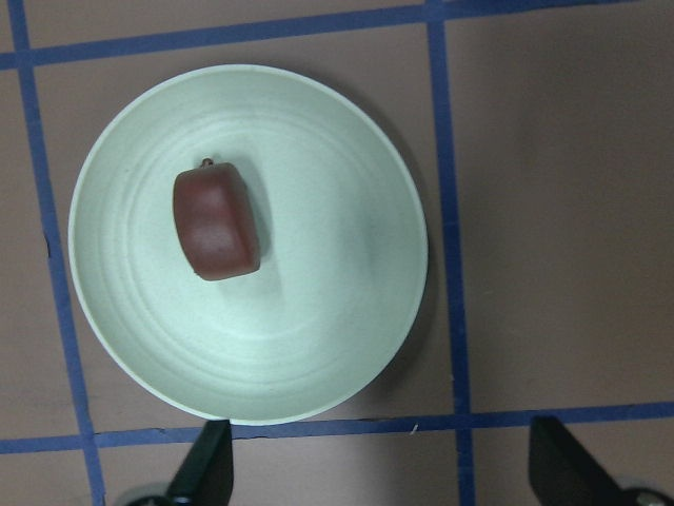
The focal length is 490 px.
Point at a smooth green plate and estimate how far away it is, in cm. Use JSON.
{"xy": [272, 345], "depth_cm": 29.7}
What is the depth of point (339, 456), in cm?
30.8
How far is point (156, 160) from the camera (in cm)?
28.4
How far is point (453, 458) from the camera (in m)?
0.304
